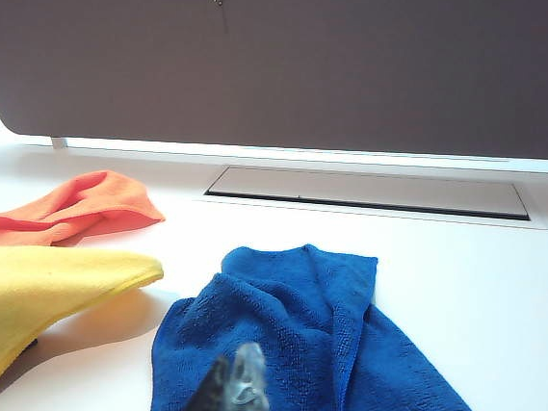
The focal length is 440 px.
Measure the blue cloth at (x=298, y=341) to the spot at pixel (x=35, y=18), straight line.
About 617 mm
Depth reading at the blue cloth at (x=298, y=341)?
About 282 mm
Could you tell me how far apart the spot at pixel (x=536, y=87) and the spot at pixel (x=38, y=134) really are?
About 738 mm
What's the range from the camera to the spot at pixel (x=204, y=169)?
About 629 mm
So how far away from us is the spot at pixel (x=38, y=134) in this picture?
About 732 mm
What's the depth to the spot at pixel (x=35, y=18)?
About 631 mm
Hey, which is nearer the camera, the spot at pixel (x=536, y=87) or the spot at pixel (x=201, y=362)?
The spot at pixel (x=201, y=362)
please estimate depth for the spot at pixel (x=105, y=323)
About 353 mm
